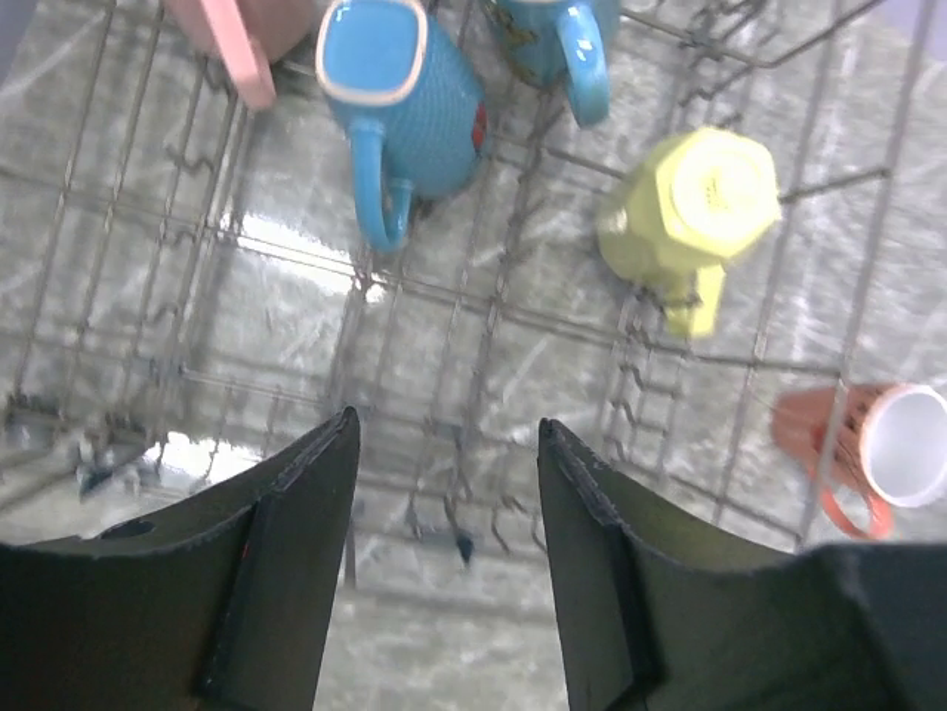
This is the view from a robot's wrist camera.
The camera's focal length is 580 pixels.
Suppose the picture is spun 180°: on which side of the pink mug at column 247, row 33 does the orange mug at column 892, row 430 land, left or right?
Left.
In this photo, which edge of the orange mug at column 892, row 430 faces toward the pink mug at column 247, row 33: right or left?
Left.
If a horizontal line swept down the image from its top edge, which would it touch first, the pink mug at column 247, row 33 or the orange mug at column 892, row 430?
The pink mug.
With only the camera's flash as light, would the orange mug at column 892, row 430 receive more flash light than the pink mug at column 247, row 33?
No.
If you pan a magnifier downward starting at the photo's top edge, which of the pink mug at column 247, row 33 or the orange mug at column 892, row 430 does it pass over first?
The pink mug.
